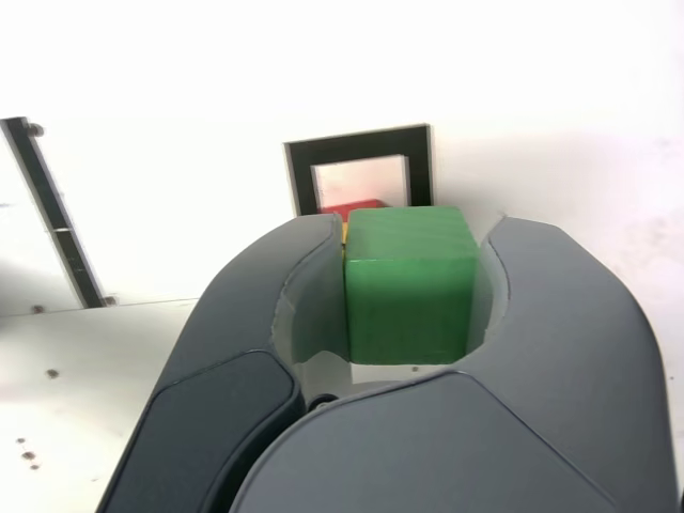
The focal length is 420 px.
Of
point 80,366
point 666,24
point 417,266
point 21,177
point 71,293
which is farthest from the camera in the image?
point 80,366

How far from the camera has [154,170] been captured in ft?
0.958

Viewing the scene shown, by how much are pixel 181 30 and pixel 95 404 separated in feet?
1.086

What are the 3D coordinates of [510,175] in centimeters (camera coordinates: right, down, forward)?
(11.7, -5.6, 28.4)

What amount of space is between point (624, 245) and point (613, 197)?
4.0cm

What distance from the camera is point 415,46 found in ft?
0.834

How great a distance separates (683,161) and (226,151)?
1.008ft

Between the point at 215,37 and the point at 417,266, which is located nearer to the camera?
the point at 417,266

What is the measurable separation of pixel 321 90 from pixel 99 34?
0.466 ft

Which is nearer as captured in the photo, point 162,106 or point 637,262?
point 162,106

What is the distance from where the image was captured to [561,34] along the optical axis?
249 mm

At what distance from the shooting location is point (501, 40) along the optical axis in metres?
0.251

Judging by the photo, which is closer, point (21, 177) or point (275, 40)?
point (275, 40)

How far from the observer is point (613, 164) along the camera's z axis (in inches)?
10.95

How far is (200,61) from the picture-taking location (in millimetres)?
262

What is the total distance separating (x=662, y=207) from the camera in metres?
0.289

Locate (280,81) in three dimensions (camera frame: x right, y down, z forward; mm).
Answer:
(-37, -112, 265)

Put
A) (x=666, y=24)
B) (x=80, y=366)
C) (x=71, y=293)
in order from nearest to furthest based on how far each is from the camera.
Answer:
(x=666, y=24) → (x=71, y=293) → (x=80, y=366)

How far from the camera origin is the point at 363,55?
25.7cm

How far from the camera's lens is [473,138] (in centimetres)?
27.5

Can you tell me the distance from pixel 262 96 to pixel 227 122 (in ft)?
0.097

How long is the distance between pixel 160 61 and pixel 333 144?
0.122 metres

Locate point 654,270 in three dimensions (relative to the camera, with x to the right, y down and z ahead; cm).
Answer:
(23.6, 1.0, 30.8)
